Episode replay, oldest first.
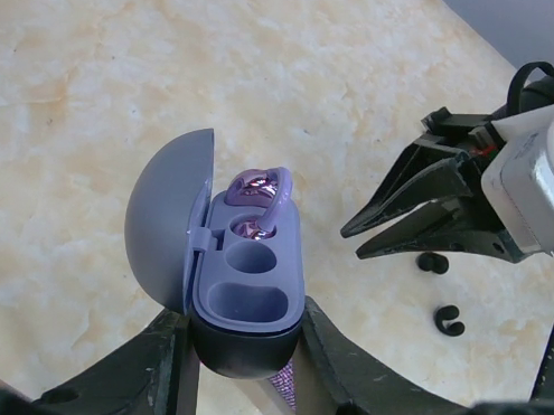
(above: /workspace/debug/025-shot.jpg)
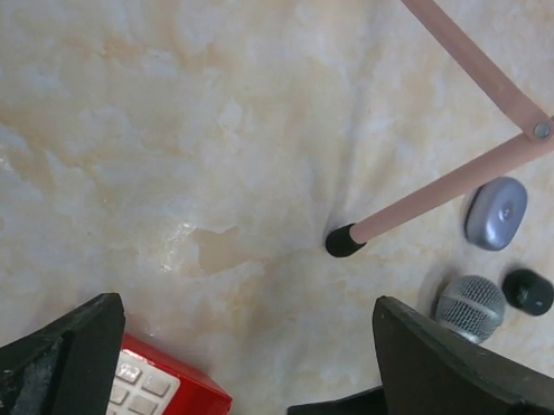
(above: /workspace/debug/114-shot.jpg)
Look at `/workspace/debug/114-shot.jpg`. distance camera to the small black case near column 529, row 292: 44.2 cm
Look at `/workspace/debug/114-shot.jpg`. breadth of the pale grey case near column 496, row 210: 4.5 cm
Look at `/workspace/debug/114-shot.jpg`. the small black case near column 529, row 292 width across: 3.6 cm
